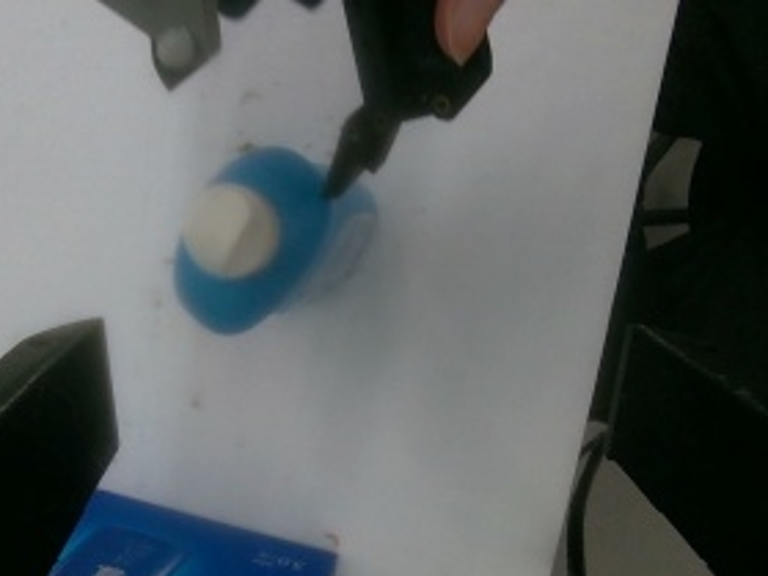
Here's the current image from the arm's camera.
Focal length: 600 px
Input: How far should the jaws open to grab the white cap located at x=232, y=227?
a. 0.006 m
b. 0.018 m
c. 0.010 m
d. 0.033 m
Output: d
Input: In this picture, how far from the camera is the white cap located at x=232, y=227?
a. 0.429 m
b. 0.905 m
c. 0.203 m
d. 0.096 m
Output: c
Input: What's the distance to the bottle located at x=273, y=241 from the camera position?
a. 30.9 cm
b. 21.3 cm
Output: b
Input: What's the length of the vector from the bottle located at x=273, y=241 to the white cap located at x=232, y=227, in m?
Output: 0.017 m
